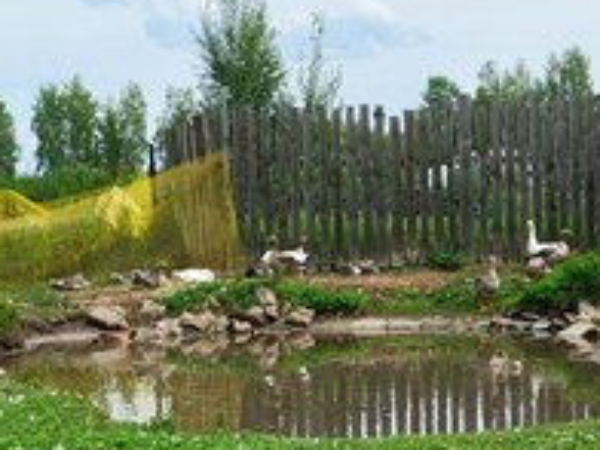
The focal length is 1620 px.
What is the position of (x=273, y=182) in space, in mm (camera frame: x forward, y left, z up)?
(22910, 367, 607)

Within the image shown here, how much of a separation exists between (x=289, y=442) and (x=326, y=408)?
378 centimetres

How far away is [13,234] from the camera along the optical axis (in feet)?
69.7

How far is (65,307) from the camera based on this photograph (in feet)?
59.7

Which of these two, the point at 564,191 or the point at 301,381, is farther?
the point at 564,191

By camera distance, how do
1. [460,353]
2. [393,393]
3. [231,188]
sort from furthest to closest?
[231,188]
[460,353]
[393,393]

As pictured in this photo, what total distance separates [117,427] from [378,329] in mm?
9053

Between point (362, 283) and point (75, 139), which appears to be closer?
point (362, 283)

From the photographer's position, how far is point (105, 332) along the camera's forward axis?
17.5 meters

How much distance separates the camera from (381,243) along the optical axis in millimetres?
23007

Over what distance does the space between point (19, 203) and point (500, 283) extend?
717 cm

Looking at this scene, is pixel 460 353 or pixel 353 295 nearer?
pixel 460 353

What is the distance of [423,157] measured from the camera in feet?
75.5

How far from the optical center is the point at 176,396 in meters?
13.3

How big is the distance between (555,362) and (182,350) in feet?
12.6

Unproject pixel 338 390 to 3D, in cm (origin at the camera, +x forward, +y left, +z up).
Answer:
(1374, -32, -138)

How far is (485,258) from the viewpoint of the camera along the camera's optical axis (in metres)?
22.6

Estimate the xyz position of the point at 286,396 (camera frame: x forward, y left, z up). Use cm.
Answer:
(1336, 11, -139)

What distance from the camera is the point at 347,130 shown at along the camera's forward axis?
907 inches

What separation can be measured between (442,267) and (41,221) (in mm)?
5468

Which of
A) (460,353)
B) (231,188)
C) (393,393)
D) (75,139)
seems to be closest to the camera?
(393,393)

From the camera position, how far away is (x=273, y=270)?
70.0 ft

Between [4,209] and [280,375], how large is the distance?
924cm
